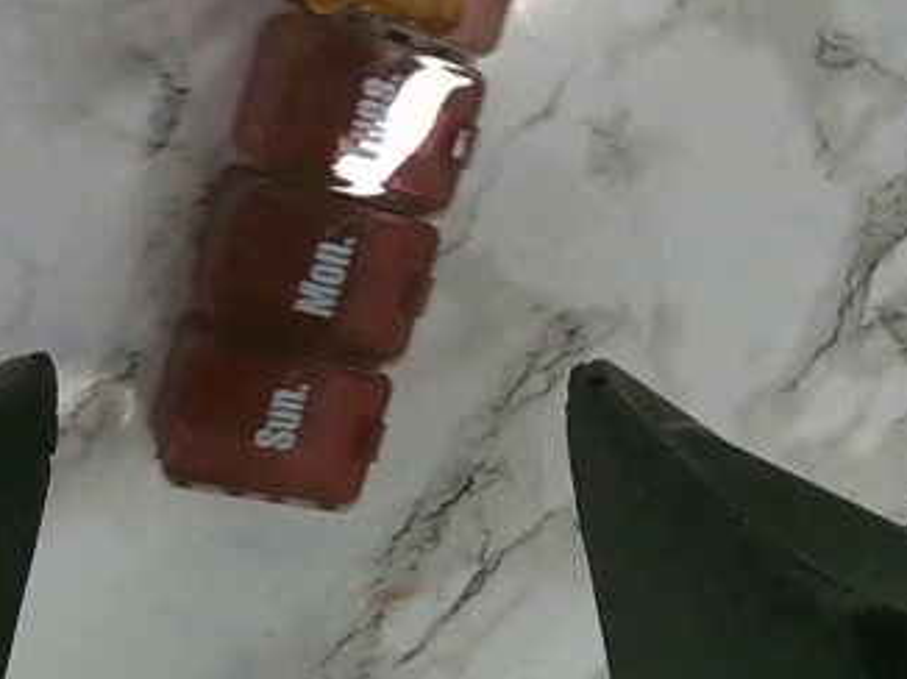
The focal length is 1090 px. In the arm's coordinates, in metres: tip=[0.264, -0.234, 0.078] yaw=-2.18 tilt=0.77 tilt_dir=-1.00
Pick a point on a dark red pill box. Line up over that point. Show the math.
Dark red pill box: at (251, 418)
Going straight down, the gripper lands at: (236, 321)
Gap right in the image ≈ 0.002 m
Gap up in the image ≈ -0.018 m
Image right, in the arm's axes = (cos(yaw), sin(yaw)) = (cos(-2.18), sin(-2.18)) = (-0.572, -0.820)
Image up, in the arm's axes = (-sin(yaw), cos(yaw)) = (0.820, -0.572)
Move = gap right × image right + gap up × image up = 0.002 × (-0.572, -0.820) + (-0.018) × (0.820, -0.572) = (-0.016, 0.009) m
Target = tip + move = (0.264, -0.234) + (-0.016, 0.009) = (0.248, -0.225) m
Distance to move = √((-0.016)² + 0.009²) = 0.018 m
Lined up before the move (within 0.02 m)? 0.018 < 0.02, so yes
